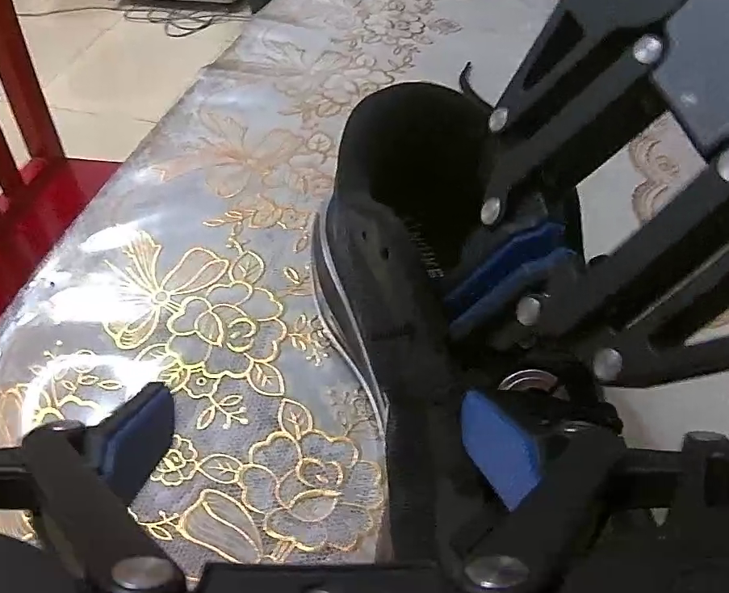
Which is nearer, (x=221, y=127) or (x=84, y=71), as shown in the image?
(x=221, y=127)

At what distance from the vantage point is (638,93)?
0.13 metres

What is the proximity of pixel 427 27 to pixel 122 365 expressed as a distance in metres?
0.39

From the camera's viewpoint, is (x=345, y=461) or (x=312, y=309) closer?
(x=345, y=461)

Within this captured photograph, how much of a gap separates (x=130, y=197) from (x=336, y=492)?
215 mm

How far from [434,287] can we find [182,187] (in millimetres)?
224

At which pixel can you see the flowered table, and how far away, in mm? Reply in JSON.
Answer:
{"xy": [226, 217], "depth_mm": 338}

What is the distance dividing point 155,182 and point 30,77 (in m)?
0.57

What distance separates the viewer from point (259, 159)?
0.37 m

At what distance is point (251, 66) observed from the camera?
1.440 feet

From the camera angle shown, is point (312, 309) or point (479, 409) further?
point (312, 309)

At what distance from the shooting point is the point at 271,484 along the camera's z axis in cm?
24.5

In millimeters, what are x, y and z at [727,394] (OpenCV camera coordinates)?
(199, 57, 284)

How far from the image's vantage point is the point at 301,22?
1.605ft

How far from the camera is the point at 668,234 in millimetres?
112

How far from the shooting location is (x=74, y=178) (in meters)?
0.85

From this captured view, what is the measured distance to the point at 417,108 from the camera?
0.23 meters

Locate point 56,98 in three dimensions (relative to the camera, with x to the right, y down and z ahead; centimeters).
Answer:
(-96.0, -61.0, 163.9)

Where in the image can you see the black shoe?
(404, 217)
